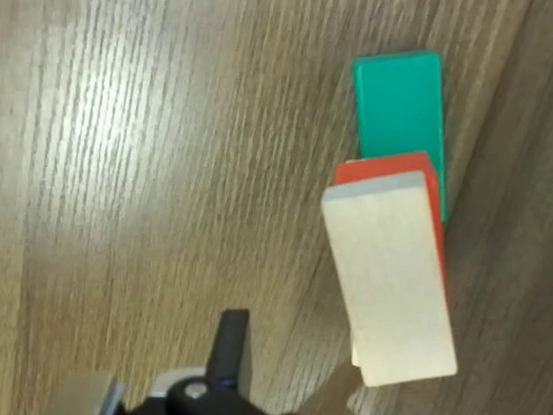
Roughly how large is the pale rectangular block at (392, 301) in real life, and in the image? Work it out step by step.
Real span ~ 6.2 cm
Endpoints: (371, 180), (407, 381)
Span in pixels = sqrt((407 - 371)**2 + (381 - 180)**2) = 204 px
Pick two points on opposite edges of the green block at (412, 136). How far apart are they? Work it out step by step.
Real span ~ 3.0 cm
Endpoints: (359, 139), (442, 135)
Span in pixels = sqrt((442 - 359)**2 + (139 - 135)**2) = 83 px
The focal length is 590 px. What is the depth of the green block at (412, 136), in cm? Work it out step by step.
Depth = focal length * real span / span in pixels = 590 * 3.0 / 83 = 21.3 cm
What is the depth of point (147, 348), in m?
0.288
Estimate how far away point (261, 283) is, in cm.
27.2
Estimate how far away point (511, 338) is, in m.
0.280
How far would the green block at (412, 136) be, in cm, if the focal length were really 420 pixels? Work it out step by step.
Depth = focal length * real span / span in pixels = 420 * 3.0 / 83 = 15.2 cm
